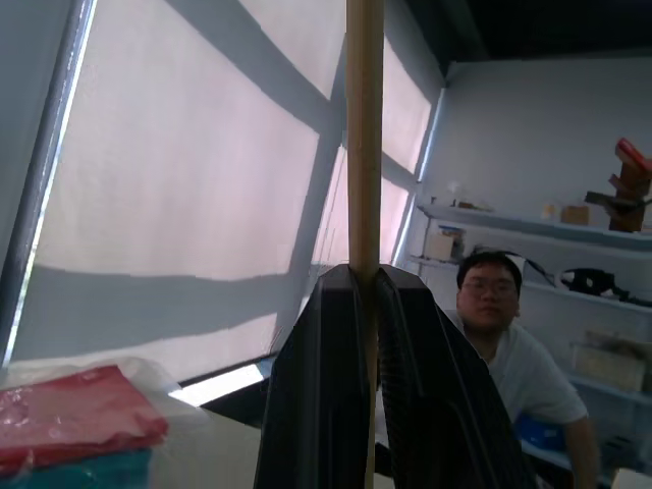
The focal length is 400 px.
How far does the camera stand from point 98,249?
100.1 centimetres

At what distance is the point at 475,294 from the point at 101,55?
111.6cm

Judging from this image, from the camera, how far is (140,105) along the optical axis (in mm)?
1010

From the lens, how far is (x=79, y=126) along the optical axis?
0.893 meters

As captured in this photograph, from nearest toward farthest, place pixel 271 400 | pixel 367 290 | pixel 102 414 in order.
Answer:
pixel 271 400 → pixel 367 290 → pixel 102 414

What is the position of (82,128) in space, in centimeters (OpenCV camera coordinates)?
(-55.0, -25.9, 89.8)

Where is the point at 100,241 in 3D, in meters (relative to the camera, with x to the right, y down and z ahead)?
(-0.566, -0.006, 1.002)

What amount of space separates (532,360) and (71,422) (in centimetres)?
115.5

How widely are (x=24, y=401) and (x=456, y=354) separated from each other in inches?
21.97

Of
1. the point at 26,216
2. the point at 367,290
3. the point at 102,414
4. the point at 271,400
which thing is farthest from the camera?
the point at 26,216

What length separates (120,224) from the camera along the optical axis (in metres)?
1.038

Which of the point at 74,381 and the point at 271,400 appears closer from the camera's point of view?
the point at 271,400

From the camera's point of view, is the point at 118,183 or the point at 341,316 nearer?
the point at 341,316

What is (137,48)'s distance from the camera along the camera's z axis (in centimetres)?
96.9

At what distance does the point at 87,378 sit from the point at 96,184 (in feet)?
1.870

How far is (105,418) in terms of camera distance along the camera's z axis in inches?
18.14

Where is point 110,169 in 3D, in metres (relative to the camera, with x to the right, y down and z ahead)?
(-0.528, -0.182, 0.977)

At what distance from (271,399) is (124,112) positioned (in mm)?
1088

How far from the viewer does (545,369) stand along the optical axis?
118.0 centimetres

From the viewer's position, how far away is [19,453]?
368mm

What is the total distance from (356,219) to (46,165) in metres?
0.960

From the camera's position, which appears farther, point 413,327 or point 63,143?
point 63,143

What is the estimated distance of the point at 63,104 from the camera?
837mm
